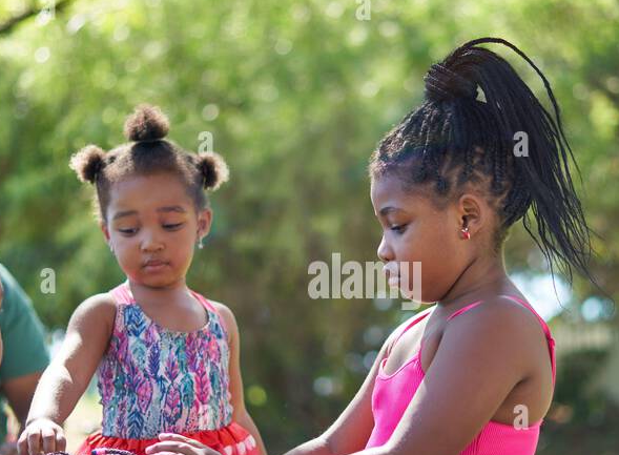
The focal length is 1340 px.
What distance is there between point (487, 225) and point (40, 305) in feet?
59.3

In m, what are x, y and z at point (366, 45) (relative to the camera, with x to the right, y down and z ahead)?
(0.83, -2.63, 19.70)

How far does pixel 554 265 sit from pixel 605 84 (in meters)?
16.5

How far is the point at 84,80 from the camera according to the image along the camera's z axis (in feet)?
67.1

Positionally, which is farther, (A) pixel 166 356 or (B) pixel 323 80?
(B) pixel 323 80

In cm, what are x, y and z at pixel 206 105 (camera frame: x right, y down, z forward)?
(-148, -175, 1965)

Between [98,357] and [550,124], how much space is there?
65.4 inches

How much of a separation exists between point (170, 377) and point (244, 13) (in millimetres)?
16350

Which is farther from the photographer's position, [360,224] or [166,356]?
[360,224]

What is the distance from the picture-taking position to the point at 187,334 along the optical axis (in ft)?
14.1

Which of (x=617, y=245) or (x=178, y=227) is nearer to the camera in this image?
(x=178, y=227)

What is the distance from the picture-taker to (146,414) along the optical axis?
418 cm

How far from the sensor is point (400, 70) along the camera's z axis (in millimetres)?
19177

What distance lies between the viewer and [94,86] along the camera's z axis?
2033cm

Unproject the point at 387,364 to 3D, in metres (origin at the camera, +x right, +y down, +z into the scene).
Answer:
(0.20, 0.35, 3.38)

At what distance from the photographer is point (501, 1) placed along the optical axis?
1900cm

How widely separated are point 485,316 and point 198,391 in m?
1.49

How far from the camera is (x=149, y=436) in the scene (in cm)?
414

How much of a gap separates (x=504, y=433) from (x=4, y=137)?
19.8 m

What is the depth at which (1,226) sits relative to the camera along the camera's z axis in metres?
21.7

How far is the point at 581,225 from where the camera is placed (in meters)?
3.24
